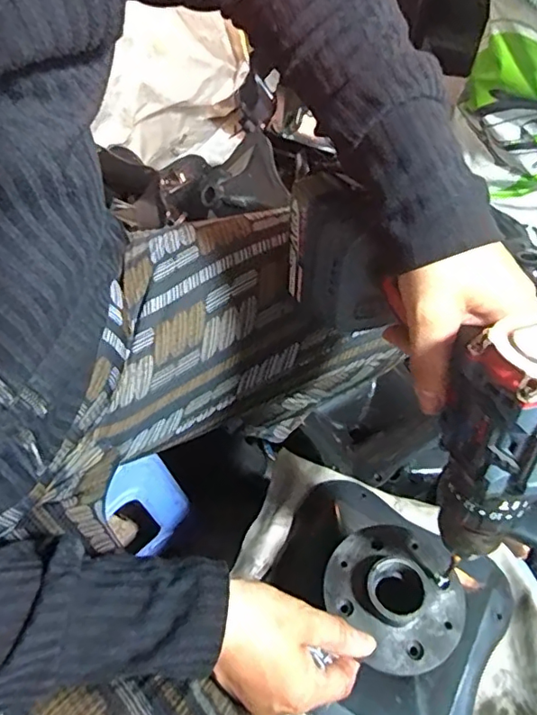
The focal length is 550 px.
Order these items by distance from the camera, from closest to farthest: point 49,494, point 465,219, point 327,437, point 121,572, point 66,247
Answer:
point 66,247
point 465,219
point 121,572
point 49,494
point 327,437

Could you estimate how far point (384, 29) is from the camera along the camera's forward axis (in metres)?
0.30

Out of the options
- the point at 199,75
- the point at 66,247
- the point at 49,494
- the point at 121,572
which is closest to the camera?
the point at 66,247

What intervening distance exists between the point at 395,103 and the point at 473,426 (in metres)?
0.17

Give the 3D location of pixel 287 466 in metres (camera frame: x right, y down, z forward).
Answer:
(0.019, 0.106, 0.536)

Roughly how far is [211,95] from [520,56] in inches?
29.14

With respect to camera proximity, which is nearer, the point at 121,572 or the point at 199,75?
the point at 121,572

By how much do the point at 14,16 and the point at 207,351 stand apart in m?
0.32

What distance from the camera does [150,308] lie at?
466 mm

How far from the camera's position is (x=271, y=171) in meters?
0.85

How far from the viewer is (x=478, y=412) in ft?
0.89

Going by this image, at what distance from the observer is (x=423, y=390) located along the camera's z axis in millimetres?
311

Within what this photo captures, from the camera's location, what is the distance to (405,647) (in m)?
0.37

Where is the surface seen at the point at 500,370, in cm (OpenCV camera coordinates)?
(10.6, 0.6, 25.1)

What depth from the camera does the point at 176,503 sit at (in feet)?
2.16

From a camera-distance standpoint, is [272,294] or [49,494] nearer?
[49,494]

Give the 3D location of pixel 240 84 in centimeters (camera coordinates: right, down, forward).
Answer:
(-6.5, -62.6, 125.7)

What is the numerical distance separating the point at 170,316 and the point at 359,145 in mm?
228

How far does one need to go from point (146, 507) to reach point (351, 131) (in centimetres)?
45.3

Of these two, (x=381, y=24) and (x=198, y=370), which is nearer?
(x=381, y=24)

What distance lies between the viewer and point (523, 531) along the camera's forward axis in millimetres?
625

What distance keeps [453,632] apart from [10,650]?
28.0 cm

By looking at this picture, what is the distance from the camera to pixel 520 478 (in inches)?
10.63
